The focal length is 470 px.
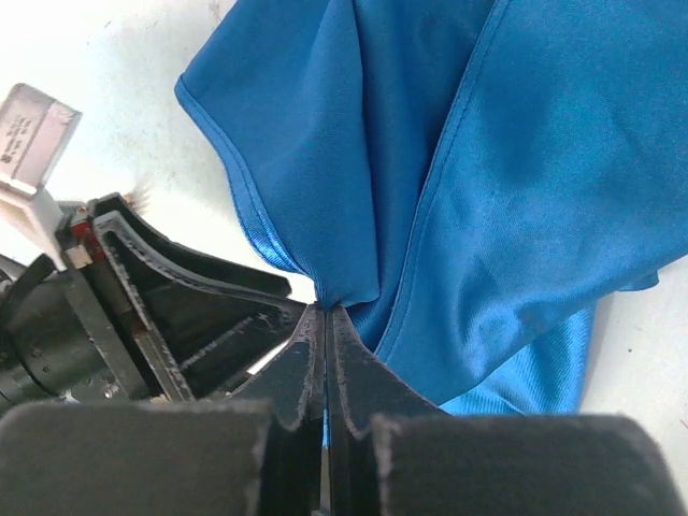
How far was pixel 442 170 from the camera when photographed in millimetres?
222

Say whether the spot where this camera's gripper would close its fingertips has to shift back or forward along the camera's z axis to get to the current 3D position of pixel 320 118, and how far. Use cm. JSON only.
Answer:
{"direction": "forward", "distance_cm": 1.9}

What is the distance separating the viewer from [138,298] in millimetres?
208

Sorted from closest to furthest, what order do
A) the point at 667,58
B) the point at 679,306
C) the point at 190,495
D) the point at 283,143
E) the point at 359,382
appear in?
the point at 190,495 → the point at 359,382 → the point at 283,143 → the point at 667,58 → the point at 679,306

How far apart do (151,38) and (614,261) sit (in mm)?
348

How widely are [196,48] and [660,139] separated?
290mm

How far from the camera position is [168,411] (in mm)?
33

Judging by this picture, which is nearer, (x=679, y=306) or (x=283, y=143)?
(x=283, y=143)

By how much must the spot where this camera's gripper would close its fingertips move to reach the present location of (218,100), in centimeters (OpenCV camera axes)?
(-4.2, -7.7, 2.5)

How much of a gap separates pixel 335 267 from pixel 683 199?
0.152 m

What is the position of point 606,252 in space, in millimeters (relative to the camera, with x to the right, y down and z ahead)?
(117, -3, 208)

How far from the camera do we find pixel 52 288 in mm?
208

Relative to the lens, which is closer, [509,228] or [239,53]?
[239,53]

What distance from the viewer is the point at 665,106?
7.62 inches

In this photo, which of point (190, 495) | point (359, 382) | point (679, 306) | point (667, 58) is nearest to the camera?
point (190, 495)

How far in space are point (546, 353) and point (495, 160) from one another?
104mm

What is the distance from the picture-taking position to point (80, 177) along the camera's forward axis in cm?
43.9

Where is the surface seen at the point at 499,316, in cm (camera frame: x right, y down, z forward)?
(7.4, 2.8, 22.3)

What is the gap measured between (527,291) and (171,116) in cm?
28.8

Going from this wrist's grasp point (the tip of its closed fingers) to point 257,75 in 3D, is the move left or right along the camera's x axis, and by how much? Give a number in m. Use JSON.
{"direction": "left", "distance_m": 0.028}

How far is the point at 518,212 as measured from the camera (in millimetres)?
219

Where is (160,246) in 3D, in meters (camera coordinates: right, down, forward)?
(-0.105, -0.006, 0.260)

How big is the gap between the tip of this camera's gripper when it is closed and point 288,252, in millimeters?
22

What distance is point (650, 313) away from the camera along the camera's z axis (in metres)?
0.220

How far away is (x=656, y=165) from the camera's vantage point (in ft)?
0.651

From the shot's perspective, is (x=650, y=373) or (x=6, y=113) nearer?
(x=6, y=113)

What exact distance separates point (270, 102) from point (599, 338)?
0.194m
